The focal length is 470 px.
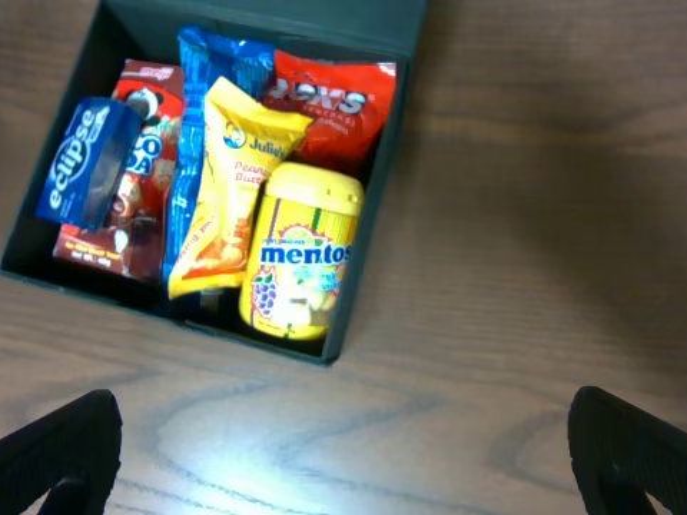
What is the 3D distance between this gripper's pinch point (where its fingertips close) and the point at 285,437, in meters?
0.229

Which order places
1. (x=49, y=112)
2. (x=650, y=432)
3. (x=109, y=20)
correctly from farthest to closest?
(x=49, y=112) → (x=109, y=20) → (x=650, y=432)

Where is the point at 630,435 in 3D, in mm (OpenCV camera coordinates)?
(46, 29, 75)

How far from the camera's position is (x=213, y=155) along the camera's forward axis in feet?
0.821

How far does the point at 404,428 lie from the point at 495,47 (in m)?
0.283

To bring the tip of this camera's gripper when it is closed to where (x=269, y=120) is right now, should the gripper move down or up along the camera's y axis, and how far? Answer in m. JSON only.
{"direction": "up", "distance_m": 0.111}

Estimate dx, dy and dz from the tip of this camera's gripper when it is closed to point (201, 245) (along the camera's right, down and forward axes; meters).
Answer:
(-0.078, -0.041, 0.162)

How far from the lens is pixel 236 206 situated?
0.252 m

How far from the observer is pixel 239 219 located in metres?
0.254

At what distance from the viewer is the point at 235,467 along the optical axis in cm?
30.3

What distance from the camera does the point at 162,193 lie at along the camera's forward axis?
277 mm

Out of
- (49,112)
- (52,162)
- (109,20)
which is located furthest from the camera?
(49,112)

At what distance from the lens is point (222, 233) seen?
25.6cm

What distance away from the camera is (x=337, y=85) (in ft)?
0.941

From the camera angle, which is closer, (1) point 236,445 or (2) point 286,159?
(2) point 286,159

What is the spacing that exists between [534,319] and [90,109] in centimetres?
30.4

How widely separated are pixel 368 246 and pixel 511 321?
0.353 feet

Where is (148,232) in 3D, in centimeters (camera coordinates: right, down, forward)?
(-11.5, -1.5, 27.2)

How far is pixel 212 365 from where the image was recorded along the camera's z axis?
1.038ft

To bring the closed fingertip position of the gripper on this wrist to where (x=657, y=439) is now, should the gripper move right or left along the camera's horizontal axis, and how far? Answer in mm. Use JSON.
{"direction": "right", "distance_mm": 48}

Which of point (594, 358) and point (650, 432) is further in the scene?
point (594, 358)

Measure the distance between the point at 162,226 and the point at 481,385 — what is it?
0.225 meters

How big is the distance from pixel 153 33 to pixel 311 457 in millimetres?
298

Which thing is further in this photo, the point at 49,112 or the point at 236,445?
the point at 49,112

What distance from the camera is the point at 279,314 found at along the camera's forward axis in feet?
0.803

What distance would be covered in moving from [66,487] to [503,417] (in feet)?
0.893

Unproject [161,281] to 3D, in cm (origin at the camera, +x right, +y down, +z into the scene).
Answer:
(-10.8, 1.4, 27.3)
